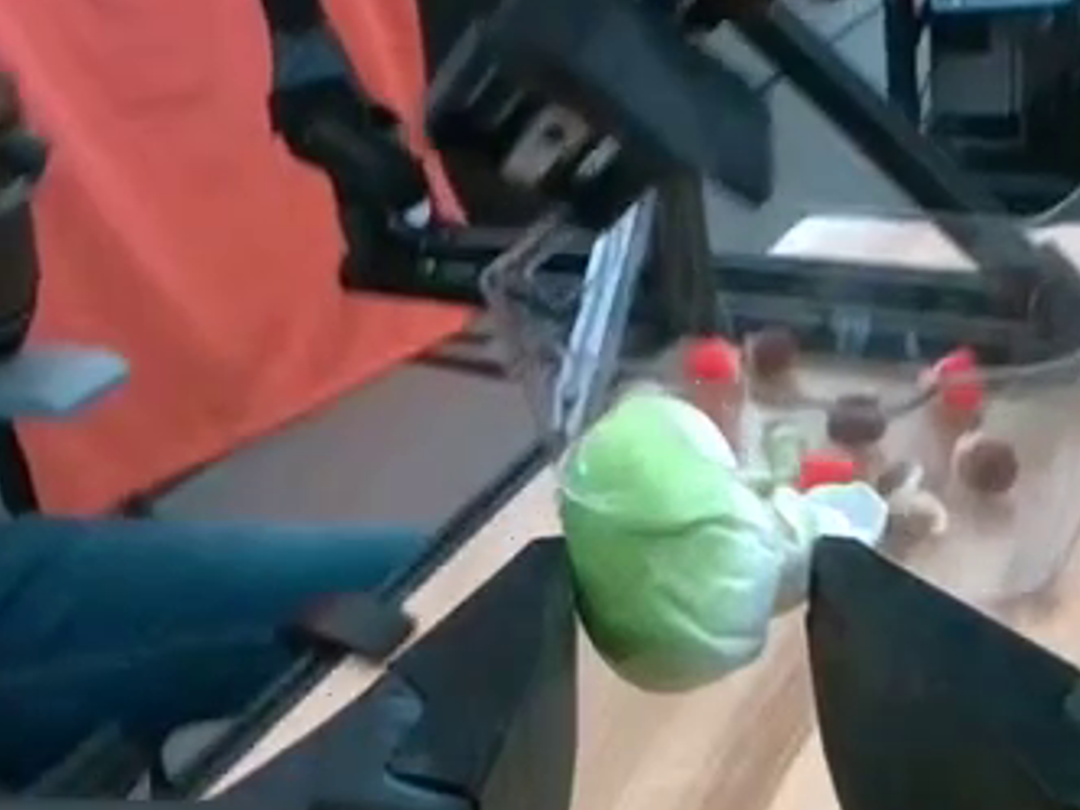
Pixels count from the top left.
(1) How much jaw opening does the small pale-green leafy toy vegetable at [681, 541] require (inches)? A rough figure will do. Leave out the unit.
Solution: 1
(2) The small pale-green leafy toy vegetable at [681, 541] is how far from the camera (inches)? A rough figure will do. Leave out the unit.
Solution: 4
